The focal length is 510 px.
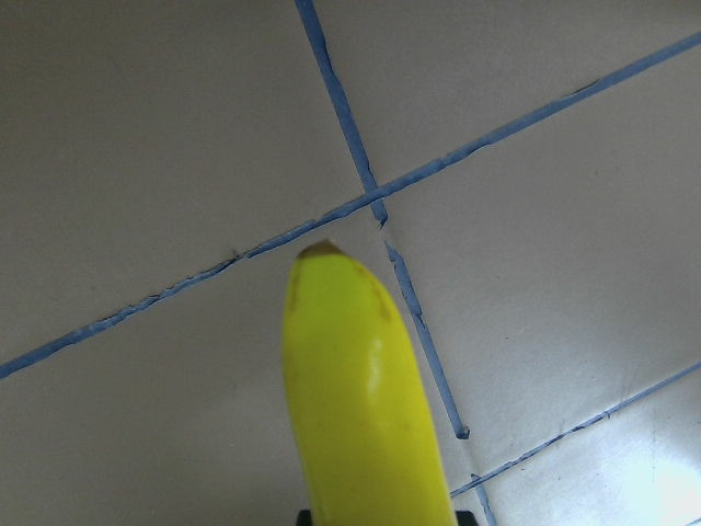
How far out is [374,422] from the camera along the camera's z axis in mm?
149

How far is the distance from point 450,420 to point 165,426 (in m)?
0.278

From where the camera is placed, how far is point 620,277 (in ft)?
1.642

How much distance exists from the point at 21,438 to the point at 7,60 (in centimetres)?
27.5

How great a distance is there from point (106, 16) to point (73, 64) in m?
0.032

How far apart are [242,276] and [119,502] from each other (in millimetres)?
244

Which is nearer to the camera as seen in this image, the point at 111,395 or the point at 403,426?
the point at 403,426

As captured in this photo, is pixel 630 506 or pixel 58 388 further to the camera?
pixel 630 506

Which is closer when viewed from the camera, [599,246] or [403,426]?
[403,426]

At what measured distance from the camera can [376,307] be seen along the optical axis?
0.152 meters

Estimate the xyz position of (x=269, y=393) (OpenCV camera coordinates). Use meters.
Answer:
(-0.070, 0.110, 0.438)

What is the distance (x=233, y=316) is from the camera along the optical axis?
0.390 metres

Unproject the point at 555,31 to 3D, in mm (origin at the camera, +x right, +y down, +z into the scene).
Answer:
(144, -165, 358)

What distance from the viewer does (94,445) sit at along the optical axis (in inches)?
16.11

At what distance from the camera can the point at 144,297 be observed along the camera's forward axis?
0.362 m

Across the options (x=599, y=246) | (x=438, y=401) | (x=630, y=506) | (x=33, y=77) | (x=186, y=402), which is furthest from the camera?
(x=630, y=506)

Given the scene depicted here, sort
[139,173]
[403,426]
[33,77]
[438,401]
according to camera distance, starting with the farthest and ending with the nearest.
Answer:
[438,401] > [139,173] > [33,77] > [403,426]

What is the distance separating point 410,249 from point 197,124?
0.186 meters

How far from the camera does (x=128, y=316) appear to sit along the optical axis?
1.197 ft

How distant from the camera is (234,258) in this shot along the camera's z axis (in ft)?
1.207

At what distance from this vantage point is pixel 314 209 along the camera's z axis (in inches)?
14.52

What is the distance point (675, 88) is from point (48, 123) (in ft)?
1.502

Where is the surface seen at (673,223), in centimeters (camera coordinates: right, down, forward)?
(30.8, -4.1, 48.6)
